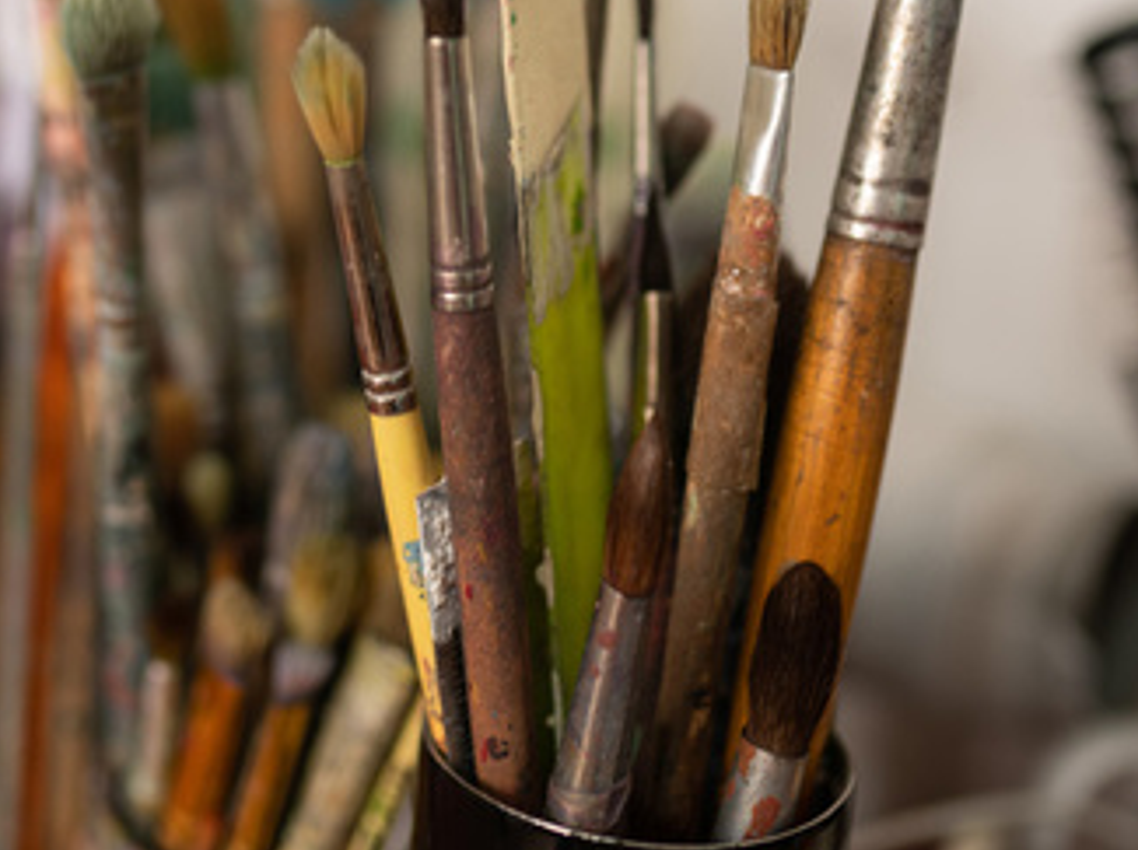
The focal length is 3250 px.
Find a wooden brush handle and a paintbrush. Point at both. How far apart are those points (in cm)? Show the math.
Wooden brush handle: pixel (712, 519), depth ~ 56.0 cm
Paintbrush: pixel (877, 194), depth ~ 54.2 cm
Offset in the image plane ~ 6.2 cm
Depth offset = 56.0 - 54.2 = 1.8 cm
Straight-line distance = sqrt(offset in the image plane**2 + depth offset**2) = sqrt(6.2**2 + 1.8**2) = 6.5 cm
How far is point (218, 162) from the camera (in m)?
0.698
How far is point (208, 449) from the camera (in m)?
0.695
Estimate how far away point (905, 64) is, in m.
0.542
